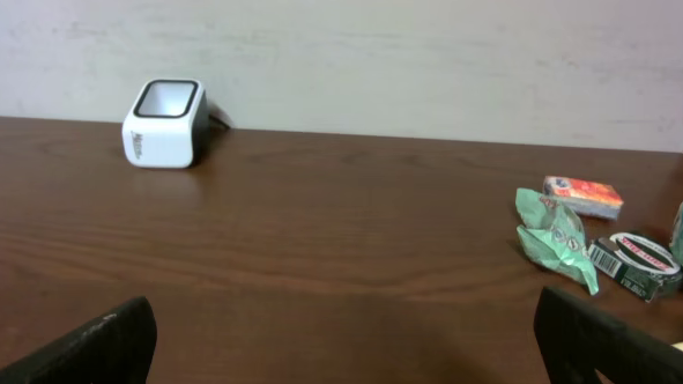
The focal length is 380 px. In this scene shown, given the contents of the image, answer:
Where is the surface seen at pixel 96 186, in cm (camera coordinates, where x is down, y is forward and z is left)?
(-0.6, 45.2, 30.0)

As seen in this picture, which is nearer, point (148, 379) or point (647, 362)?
point (647, 362)

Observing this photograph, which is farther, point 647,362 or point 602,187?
point 602,187

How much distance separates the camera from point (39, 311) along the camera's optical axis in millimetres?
293

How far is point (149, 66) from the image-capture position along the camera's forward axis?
574 millimetres

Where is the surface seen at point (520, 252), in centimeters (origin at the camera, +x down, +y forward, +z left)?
(6.2, 38.4, -18.3)

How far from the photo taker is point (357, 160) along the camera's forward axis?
1.793ft

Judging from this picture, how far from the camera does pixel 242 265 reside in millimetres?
349

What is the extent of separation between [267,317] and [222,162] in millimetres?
283

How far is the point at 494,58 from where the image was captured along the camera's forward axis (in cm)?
56.4

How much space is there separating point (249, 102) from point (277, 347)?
429 mm

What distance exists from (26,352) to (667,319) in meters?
0.50

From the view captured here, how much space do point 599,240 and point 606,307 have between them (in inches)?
3.22

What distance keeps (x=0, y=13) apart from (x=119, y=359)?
70.7cm

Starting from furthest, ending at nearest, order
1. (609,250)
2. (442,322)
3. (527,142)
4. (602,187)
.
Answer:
(527,142) → (602,187) → (609,250) → (442,322)

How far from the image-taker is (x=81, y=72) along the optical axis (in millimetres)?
580

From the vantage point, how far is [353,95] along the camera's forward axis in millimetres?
594

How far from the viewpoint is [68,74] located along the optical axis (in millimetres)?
581

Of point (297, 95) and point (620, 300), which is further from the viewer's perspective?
point (297, 95)

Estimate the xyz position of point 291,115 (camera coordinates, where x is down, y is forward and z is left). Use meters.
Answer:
(-0.126, 0.613, 0.082)

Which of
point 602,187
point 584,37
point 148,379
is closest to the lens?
point 148,379

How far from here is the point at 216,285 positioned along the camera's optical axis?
32.7cm

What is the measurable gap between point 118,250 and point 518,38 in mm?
585
